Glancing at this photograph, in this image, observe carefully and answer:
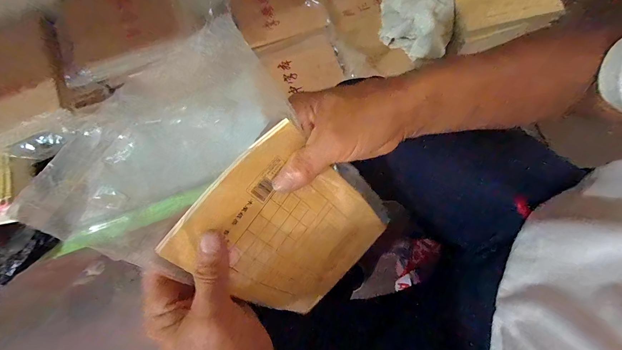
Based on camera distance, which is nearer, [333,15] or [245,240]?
[245,240]

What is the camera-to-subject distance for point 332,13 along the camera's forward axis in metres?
0.614

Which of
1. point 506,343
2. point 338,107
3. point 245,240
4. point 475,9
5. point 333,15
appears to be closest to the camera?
point 338,107

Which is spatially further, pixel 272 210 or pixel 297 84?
pixel 297 84

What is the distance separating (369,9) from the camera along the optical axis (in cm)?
62.8

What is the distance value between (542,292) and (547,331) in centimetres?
3.2

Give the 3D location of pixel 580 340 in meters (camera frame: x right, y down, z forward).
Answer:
(0.196, 0.120, 0.205)

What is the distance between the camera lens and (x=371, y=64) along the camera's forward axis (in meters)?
0.610

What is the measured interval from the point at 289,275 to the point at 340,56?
0.501 meters

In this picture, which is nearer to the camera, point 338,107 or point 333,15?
point 338,107

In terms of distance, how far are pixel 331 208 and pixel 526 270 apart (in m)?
0.208

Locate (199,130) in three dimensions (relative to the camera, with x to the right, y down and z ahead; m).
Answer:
(-0.263, -0.104, 0.660)

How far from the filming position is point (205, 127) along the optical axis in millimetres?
663

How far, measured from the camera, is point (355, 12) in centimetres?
62.5

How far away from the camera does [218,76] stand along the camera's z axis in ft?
2.042

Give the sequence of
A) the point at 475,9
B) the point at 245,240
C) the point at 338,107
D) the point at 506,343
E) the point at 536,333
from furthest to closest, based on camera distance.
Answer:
the point at 475,9
the point at 506,343
the point at 536,333
the point at 245,240
the point at 338,107

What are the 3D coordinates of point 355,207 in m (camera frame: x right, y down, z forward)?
(0.041, 0.030, 0.258)

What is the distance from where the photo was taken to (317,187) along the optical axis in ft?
0.779

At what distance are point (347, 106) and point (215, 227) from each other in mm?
127

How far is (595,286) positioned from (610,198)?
76 mm

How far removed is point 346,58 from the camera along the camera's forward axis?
0.607m

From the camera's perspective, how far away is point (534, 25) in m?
0.542

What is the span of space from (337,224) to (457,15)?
1.683 ft
